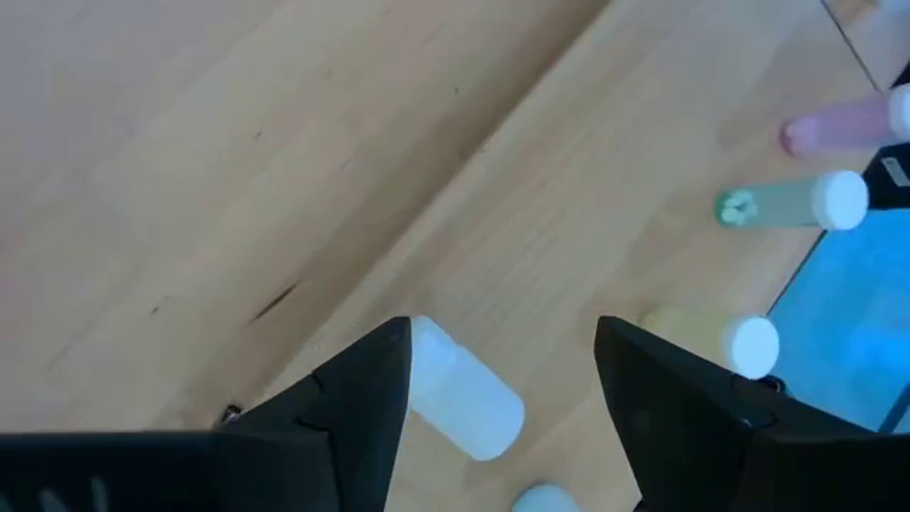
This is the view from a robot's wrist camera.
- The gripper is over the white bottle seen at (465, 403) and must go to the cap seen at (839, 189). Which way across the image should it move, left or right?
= right
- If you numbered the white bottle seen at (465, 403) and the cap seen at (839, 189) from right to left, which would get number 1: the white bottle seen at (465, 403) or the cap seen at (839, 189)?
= the cap
